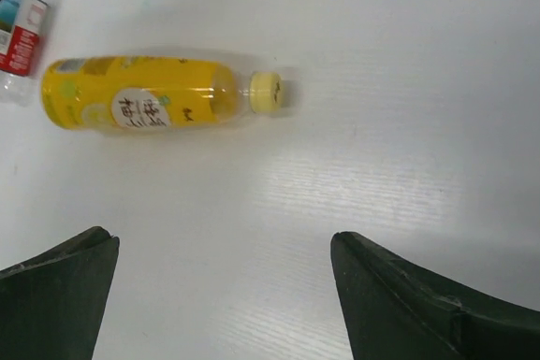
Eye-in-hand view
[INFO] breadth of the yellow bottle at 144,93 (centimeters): 5.8
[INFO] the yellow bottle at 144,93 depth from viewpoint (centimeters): 32.2
